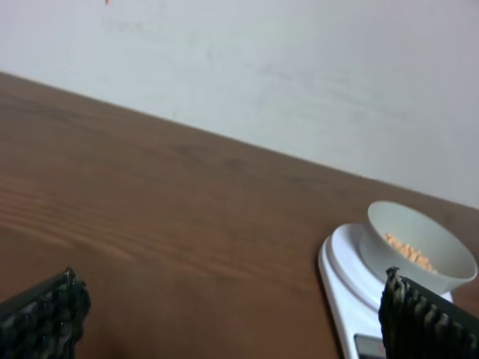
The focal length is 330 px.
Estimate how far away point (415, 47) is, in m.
0.549
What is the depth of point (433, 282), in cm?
29.9
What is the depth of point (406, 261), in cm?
30.1
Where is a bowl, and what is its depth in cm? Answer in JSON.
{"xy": [397, 220], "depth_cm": 39.4}
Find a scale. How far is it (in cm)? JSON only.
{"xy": [355, 287], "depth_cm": 32.1}
